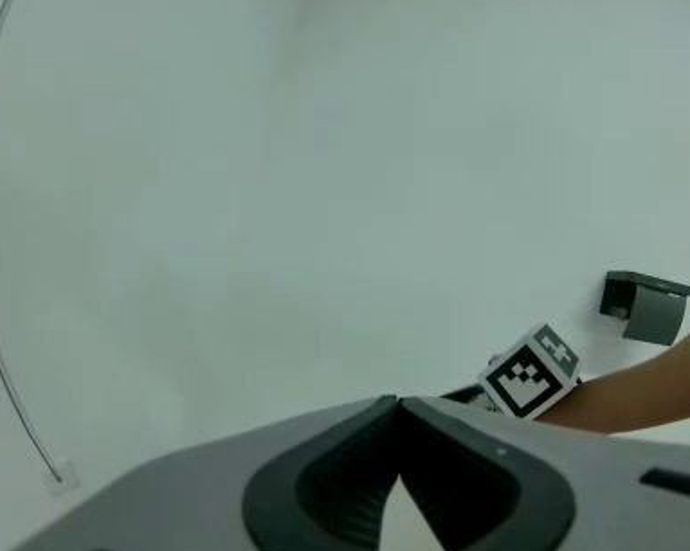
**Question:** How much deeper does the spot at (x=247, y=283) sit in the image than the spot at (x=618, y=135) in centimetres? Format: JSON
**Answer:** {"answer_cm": 45.8}

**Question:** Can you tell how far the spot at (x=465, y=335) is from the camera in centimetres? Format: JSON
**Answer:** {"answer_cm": 59.8}

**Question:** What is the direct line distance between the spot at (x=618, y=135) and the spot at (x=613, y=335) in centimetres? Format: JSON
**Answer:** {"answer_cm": 51.0}

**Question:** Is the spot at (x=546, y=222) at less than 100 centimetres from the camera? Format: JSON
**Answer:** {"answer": true}

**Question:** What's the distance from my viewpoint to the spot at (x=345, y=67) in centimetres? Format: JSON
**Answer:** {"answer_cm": 74.2}

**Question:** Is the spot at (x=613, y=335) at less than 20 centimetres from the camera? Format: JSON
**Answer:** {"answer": false}

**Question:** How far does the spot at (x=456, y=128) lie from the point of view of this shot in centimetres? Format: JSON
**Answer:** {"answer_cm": 60.4}

